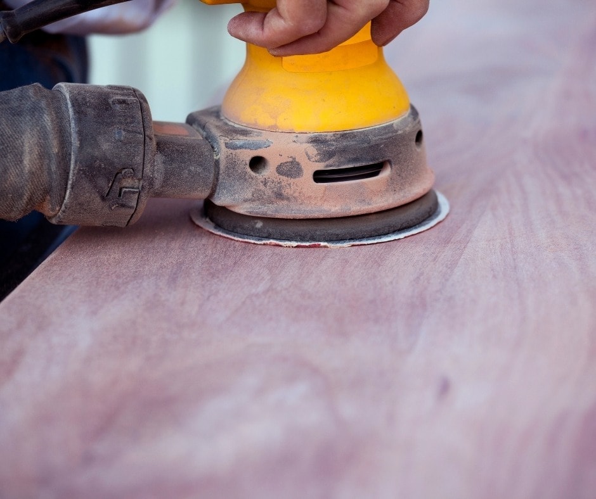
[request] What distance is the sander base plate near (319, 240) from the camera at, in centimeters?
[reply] 55.4 cm
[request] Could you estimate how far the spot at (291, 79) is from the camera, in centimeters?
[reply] 55.0 cm
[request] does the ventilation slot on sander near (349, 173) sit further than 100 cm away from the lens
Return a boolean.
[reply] false
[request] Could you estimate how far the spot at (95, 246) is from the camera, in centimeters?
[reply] 54.7 cm
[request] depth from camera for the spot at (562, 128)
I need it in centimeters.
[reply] 70.8 cm
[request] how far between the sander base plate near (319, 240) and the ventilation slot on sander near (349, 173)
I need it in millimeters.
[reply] 36 mm
